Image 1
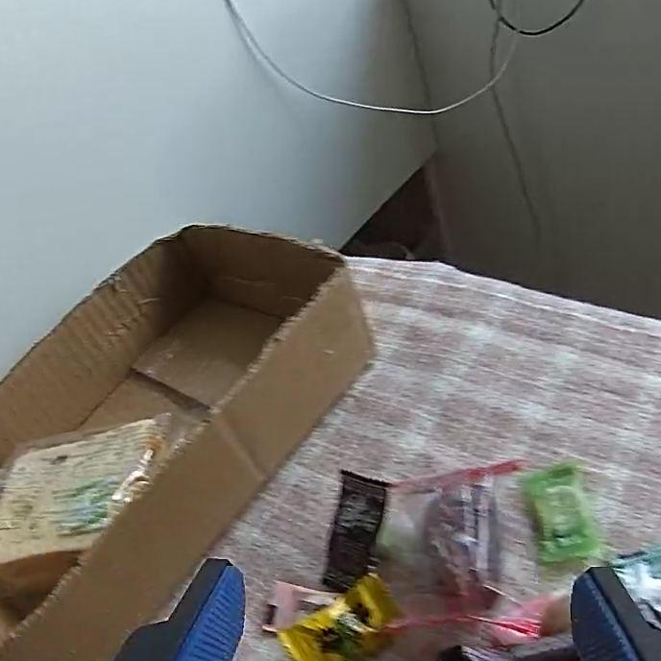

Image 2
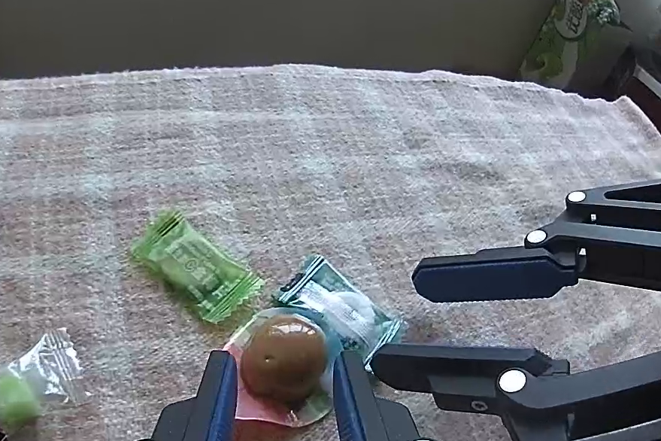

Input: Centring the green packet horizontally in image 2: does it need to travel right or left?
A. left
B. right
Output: B
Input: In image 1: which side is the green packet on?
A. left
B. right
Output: B
